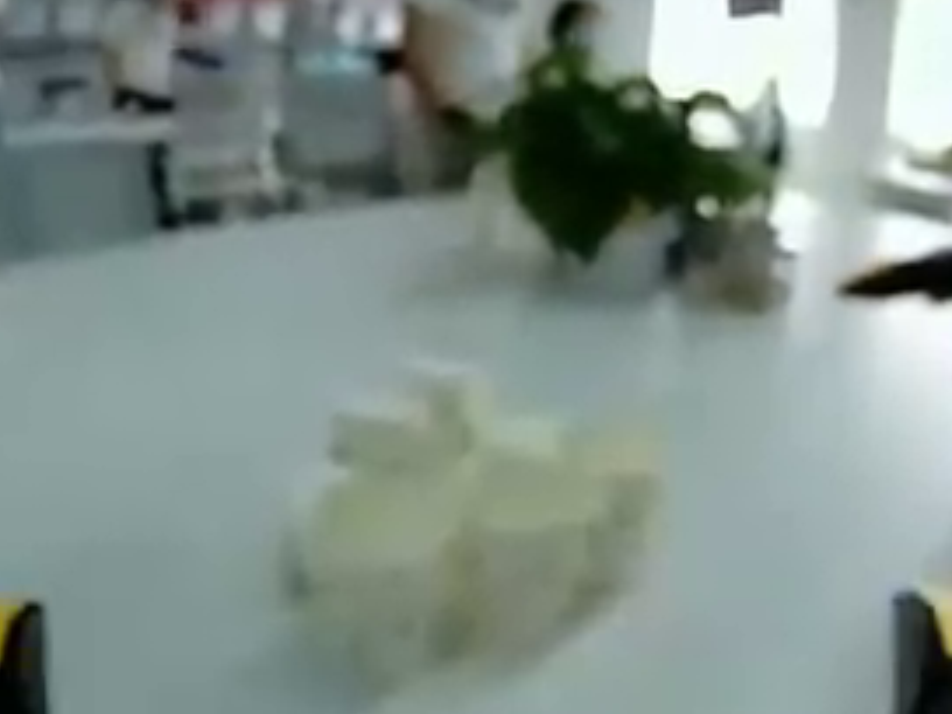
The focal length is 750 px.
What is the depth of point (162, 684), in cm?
30.8
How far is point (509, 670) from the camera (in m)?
0.340
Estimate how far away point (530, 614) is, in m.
0.345
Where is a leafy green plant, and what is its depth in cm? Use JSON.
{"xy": [603, 155], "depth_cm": 84.8}
